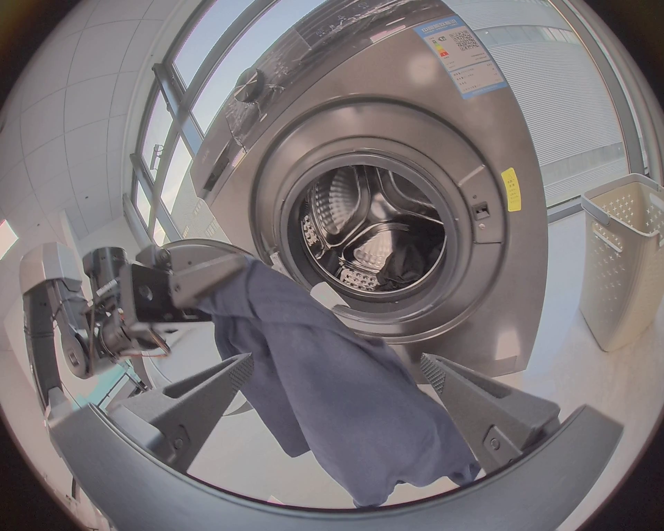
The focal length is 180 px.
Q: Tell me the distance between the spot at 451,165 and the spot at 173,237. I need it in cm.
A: 296.3 centimeters
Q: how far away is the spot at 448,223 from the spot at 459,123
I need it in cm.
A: 12.8 centimeters
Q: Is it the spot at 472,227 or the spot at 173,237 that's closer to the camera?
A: the spot at 472,227
